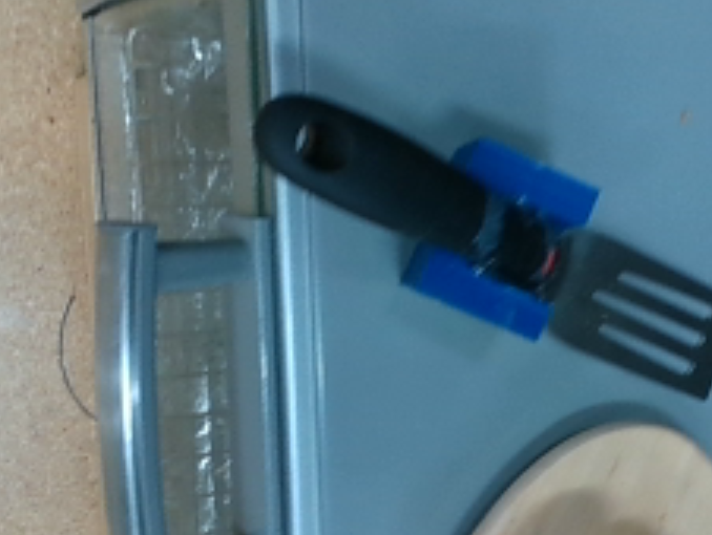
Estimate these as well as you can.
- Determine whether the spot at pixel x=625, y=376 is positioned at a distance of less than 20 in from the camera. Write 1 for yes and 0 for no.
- 1
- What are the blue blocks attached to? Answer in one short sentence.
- The blue blocks are attached to the spatula, on either side of its handle.
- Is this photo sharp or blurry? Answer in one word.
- Blurry
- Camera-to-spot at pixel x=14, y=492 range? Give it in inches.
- about 20.6 in
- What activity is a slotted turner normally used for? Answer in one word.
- Cooking
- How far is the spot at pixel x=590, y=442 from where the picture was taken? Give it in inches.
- about 12.9 in
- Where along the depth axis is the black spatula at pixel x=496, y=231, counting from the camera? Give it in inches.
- about 10.6 in
